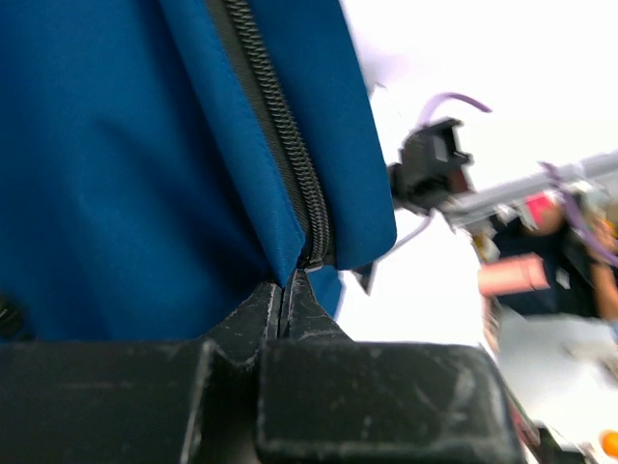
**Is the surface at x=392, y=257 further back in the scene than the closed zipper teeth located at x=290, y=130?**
Yes

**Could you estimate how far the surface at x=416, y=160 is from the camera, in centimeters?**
42.4 cm

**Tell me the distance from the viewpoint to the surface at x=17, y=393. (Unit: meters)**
0.032 m

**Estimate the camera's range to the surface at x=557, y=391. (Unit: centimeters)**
225.4 cm

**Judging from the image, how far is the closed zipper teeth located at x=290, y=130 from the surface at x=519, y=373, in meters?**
2.822 m

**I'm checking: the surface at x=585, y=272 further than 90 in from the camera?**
No

